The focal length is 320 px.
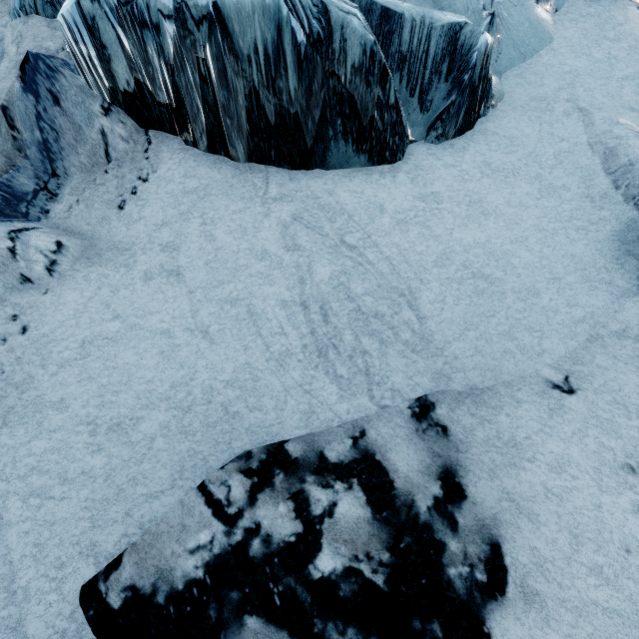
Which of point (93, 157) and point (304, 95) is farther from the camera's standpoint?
point (93, 157)

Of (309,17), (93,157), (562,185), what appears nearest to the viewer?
(309,17)

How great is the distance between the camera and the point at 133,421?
2.56 meters

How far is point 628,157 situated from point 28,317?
685 centimetres

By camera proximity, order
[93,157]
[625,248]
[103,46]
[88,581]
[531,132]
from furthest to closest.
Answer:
[531,132] > [625,248] > [93,157] > [103,46] > [88,581]

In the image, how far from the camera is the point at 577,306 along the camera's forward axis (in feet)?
10.9

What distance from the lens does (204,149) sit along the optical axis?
3.50 meters

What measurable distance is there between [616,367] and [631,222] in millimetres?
1967

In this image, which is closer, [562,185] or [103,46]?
[103,46]

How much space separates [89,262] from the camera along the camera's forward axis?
3.10 m

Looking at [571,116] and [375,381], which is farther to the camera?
[571,116]

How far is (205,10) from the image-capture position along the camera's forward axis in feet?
8.58

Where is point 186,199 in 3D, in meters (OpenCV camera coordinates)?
(-1.41, -1.27, 3.37)

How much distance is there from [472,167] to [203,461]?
4367mm

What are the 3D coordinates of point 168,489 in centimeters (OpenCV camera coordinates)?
(-114, 128, 241)

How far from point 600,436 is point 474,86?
3.91 metres

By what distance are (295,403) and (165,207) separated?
2.42 m

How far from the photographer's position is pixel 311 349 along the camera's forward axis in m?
2.98

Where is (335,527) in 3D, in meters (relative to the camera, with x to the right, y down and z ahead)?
(0.12, 1.47, 2.26)

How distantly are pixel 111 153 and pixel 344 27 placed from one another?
8.63ft

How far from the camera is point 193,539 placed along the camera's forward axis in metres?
2.24

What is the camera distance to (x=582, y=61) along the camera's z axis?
4.95m

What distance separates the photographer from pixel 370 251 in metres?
3.40
